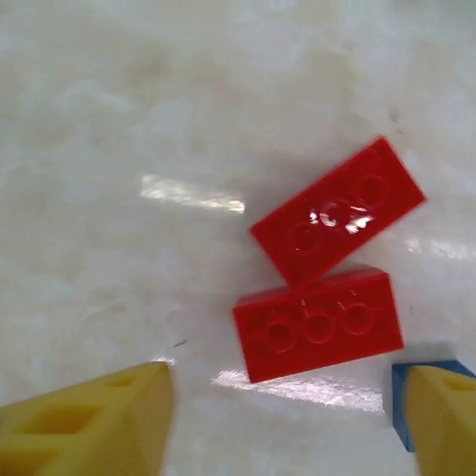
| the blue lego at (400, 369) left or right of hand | Right |
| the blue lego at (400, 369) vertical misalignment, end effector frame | Down 6 cm |
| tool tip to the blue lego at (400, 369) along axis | 6 cm |
